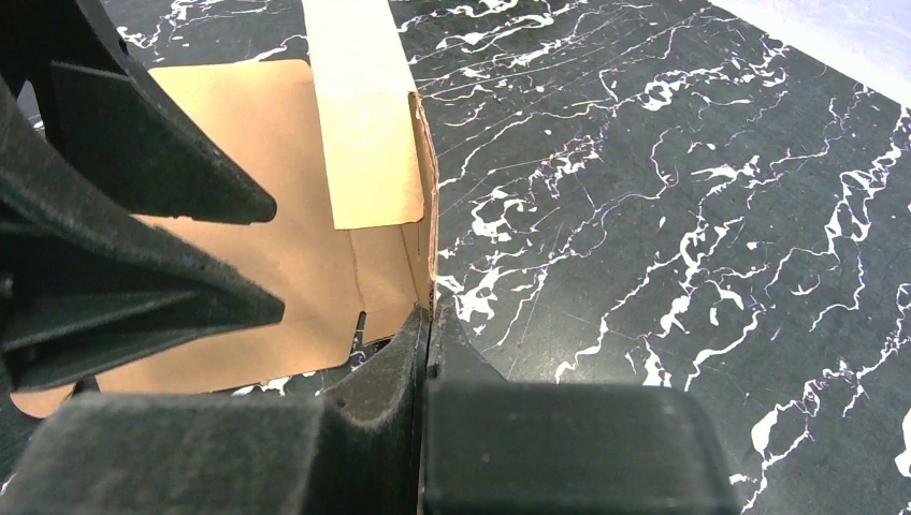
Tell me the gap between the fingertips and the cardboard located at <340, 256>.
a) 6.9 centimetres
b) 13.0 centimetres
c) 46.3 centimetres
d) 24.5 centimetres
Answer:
b
